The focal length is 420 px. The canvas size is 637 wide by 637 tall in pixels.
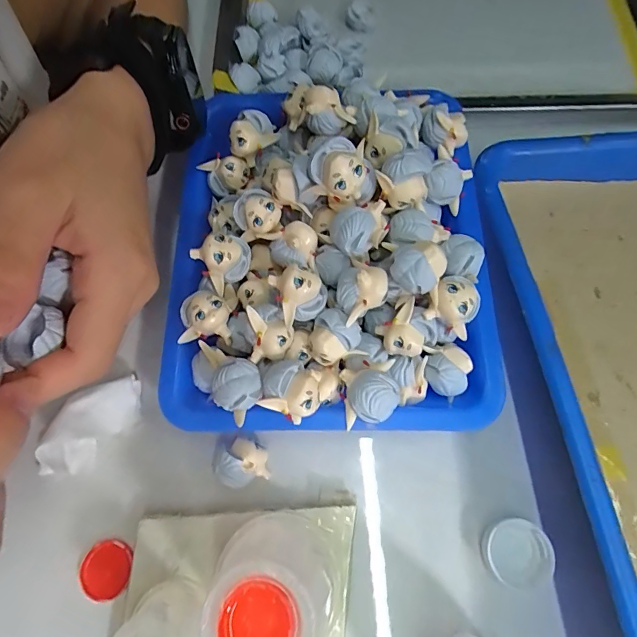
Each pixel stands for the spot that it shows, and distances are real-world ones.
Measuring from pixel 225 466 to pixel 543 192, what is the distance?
254 millimetres

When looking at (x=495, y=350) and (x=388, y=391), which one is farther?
(x=495, y=350)

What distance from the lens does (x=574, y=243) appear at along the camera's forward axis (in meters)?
0.26

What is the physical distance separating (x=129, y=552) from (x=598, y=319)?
0.909 feet

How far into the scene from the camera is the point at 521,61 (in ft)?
0.96

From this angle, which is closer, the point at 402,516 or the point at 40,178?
the point at 40,178

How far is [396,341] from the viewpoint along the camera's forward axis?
0.673 ft

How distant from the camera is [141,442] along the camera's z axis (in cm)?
22.7

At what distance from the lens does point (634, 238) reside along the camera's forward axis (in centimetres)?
25.9

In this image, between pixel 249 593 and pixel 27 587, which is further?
pixel 27 587

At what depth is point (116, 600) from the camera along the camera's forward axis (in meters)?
0.20

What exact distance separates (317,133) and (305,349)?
0.413 ft

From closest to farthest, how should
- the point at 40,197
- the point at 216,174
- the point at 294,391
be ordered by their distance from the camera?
the point at 40,197
the point at 294,391
the point at 216,174

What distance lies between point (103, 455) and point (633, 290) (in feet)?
1.03

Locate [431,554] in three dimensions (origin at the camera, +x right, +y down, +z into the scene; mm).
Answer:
(57, 118, 210)

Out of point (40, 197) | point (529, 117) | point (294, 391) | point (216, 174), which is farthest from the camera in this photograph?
point (529, 117)

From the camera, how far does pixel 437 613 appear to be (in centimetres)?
19.9

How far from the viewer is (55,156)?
14.7 centimetres

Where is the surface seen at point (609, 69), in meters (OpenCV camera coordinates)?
(0.223, -0.191, 0.321)

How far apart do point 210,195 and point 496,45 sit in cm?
20.0

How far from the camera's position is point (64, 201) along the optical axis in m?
0.15

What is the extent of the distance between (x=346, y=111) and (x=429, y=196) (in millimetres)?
66

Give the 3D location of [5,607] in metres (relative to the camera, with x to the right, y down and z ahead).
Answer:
(-0.151, 0.140, 0.202)
